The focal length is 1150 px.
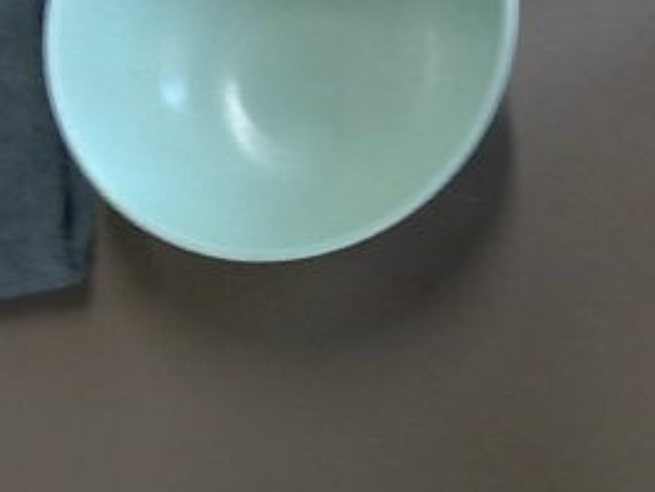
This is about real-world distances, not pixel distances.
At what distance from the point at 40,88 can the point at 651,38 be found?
201mm

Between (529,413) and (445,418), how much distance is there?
0.084ft

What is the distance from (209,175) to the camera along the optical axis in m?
0.363

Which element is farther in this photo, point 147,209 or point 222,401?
point 222,401

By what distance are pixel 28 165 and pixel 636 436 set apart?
0.214 m

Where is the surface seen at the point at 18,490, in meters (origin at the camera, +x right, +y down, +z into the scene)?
(-0.098, 0.078, 0.378)

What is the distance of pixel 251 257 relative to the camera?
328 millimetres

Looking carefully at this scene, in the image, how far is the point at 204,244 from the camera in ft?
1.095

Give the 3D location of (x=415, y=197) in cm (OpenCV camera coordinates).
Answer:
(2.5, -1.3, 31.8)

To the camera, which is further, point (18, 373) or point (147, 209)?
point (18, 373)

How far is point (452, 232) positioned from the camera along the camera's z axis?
355mm

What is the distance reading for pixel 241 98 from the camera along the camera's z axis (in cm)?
37.6

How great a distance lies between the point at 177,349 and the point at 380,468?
7.5 centimetres

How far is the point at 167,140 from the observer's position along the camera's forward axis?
0.364 m

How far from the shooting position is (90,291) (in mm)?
380

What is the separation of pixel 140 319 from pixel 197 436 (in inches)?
1.65

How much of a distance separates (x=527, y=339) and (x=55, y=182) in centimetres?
16.2

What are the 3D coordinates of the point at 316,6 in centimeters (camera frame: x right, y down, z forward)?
(-0.3, -7.8, 37.5)

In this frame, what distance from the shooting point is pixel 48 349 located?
38.1 centimetres

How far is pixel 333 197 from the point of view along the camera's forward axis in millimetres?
360
